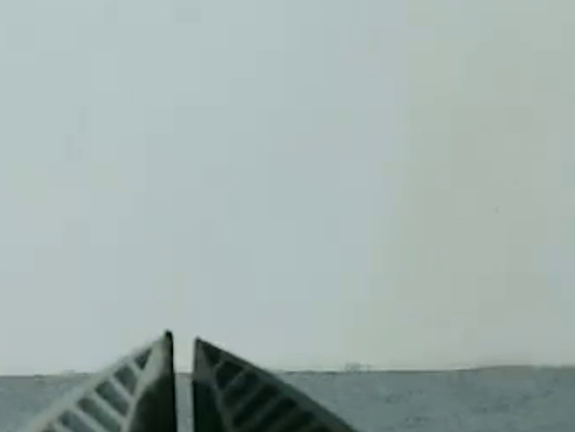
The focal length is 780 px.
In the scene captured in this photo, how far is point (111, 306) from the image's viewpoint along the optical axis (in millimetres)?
518

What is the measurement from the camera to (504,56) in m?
0.526

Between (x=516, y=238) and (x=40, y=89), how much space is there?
1.136 ft

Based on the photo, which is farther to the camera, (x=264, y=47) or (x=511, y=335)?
(x=511, y=335)

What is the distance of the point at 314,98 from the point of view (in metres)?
0.504

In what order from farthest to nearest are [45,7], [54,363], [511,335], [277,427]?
1. [511,335]
2. [54,363]
3. [45,7]
4. [277,427]

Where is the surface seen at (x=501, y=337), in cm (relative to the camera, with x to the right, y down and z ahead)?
(16.2, 9.2, 60.2)

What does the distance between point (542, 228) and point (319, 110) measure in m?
0.195

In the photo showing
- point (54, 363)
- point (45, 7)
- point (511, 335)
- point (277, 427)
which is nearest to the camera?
point (277, 427)

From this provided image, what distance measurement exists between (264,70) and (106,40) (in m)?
0.098

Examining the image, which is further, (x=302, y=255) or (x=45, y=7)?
(x=302, y=255)

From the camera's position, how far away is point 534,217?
0.573 m

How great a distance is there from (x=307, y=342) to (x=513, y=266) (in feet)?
0.532

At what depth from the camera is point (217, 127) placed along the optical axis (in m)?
0.495

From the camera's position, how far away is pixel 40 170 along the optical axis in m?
0.477

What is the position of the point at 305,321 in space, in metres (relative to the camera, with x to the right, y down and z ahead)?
(0.013, 0.076, 0.558)

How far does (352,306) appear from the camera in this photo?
0.563 meters

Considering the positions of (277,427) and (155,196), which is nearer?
(277,427)

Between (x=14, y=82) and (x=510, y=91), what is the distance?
32.1 centimetres

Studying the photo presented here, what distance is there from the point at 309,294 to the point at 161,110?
0.548 ft

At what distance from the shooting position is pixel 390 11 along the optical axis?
497 mm

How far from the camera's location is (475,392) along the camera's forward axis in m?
0.559

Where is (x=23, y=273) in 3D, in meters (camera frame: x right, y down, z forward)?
(-0.170, 0.037, 0.495)
